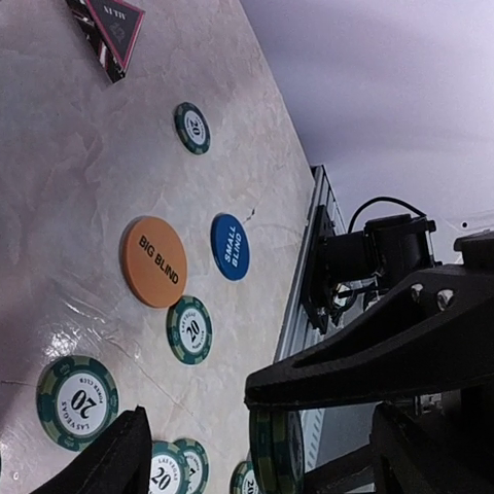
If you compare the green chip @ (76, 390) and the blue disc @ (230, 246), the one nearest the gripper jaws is the green chip.
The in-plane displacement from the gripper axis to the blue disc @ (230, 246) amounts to 19 mm to the left and 27 mm down.
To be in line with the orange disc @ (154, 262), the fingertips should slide 53 mm to the left.
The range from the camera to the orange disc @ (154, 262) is 185 mm.
